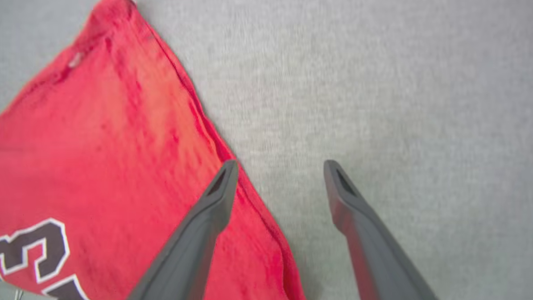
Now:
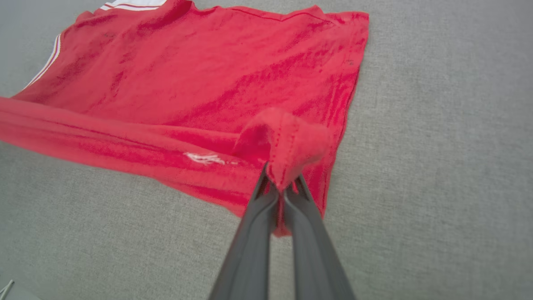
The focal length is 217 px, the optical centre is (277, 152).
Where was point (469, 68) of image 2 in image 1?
out of view
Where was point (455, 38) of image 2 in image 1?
out of view
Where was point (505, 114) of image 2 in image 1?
out of view
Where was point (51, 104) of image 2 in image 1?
out of view
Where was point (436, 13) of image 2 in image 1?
out of view
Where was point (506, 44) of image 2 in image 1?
out of view
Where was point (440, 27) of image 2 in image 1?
out of view
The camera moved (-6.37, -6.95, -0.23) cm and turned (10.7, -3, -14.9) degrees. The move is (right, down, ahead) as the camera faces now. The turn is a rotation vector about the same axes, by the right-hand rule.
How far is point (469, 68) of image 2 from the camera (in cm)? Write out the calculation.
Same point in image 1: out of view, so can't triangulate
Depth by eye ≈ 20.6 cm
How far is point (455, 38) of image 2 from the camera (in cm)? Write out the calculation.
Same point in image 1: out of view, so can't triangulate
Depth by eye ≈ 22.4 cm
